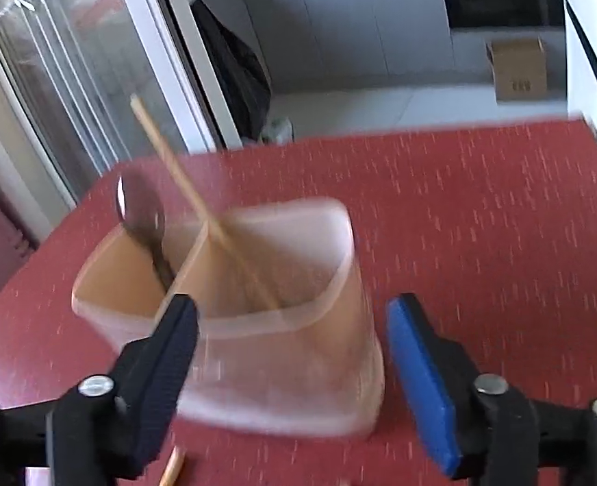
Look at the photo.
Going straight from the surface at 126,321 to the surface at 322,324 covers 10 centimeters.
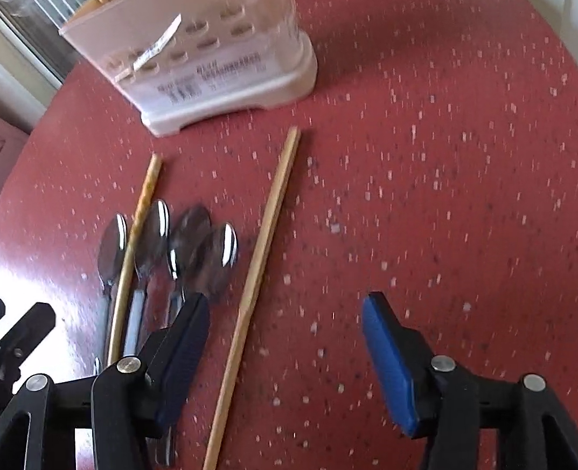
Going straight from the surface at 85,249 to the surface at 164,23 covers 19 centimeters.
